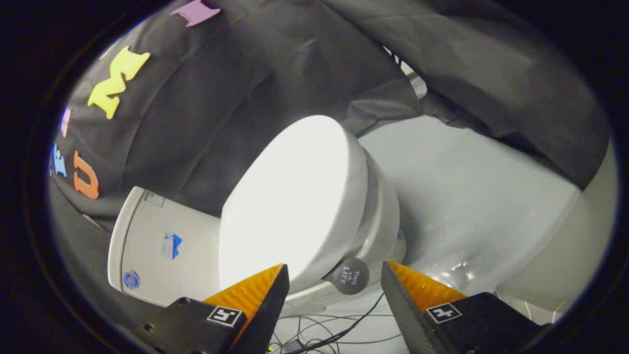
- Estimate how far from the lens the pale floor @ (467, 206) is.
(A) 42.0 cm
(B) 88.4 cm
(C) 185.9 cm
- (A) 42.0 cm
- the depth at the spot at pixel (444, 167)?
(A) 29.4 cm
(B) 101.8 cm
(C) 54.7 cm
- (C) 54.7 cm
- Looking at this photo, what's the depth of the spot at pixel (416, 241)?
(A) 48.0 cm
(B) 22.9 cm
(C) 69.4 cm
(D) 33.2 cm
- (A) 48.0 cm
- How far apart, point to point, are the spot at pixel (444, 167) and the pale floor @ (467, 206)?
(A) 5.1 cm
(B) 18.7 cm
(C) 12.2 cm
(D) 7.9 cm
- (B) 18.7 cm
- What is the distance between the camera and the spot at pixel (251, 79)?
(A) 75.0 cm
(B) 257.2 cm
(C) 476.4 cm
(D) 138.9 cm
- (A) 75.0 cm
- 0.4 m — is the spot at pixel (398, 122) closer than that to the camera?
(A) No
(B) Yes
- (A) No
